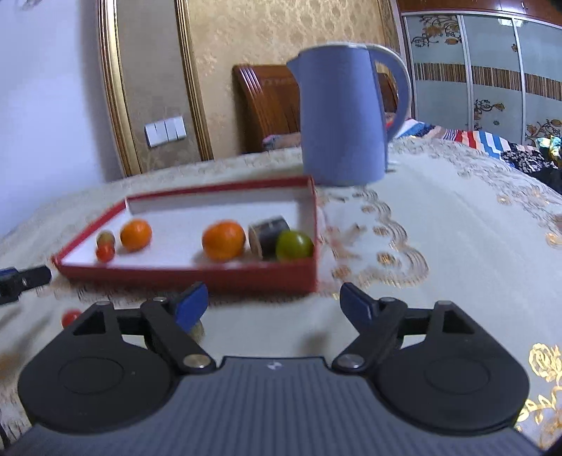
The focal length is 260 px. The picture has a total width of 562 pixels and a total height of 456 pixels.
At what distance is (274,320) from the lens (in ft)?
0.60

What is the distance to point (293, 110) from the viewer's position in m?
1.33

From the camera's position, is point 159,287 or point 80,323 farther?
point 159,287

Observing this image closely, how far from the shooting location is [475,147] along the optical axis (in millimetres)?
1270

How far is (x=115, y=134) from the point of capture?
0.84 meters

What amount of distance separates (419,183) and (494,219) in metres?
0.15

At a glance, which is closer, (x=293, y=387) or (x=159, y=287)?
(x=293, y=387)

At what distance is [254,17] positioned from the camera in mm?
1121

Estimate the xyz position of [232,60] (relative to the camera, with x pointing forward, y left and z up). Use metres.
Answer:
(1.127, 0.209, 0.818)

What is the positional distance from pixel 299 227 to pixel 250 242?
0.07 metres

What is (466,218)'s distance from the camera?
0.26 metres

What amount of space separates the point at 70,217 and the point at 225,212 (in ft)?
1.40

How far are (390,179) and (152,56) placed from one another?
102.3 centimetres

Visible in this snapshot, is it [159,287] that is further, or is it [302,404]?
[159,287]

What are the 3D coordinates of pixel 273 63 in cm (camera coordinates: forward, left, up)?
(129.6, 0.2, 90.4)

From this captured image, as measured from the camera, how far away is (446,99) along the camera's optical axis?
8.217 ft

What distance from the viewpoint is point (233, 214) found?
1.147ft
